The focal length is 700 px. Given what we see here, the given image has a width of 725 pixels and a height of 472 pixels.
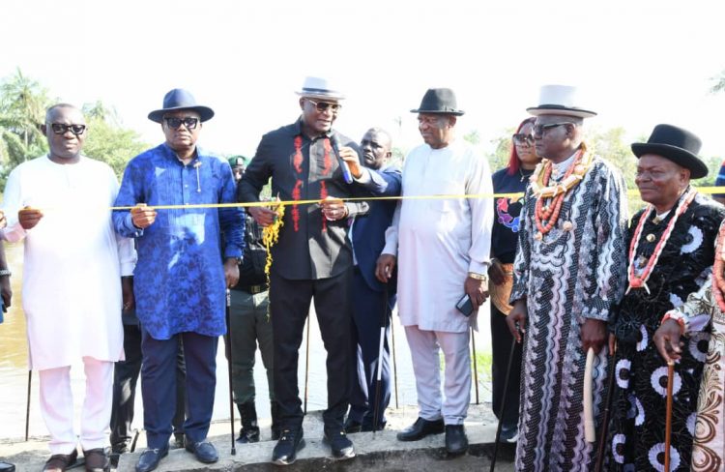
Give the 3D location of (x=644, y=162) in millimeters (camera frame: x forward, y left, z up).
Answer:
(3566, -1444, 374)

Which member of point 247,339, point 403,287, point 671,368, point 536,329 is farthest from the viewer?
point 247,339

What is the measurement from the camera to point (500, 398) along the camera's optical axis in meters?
4.97

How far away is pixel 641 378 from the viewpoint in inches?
139

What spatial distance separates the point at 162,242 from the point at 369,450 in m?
1.91

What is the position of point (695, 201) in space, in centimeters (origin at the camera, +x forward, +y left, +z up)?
(347, -166, 17)

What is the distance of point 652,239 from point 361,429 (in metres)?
2.73

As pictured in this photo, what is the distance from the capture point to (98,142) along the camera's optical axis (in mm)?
53875

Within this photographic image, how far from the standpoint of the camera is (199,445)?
4.50 metres

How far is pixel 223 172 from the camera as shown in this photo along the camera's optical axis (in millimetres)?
4652

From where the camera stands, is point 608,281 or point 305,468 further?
point 305,468

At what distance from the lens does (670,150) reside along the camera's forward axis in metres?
3.47

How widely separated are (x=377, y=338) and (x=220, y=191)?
1.60 metres

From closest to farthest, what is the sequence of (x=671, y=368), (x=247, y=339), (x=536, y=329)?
(x=671, y=368), (x=536, y=329), (x=247, y=339)

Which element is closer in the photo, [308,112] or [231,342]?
[308,112]

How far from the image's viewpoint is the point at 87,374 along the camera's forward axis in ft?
14.5

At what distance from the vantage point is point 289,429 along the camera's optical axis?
4.47 meters

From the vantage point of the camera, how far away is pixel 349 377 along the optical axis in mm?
4539

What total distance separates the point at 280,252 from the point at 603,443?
2194mm

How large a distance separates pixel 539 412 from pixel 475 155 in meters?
1.72

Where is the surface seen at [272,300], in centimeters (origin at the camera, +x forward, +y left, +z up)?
(448, 58, -41)

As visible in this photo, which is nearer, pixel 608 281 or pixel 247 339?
pixel 608 281

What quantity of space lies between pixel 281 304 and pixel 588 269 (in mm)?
1868
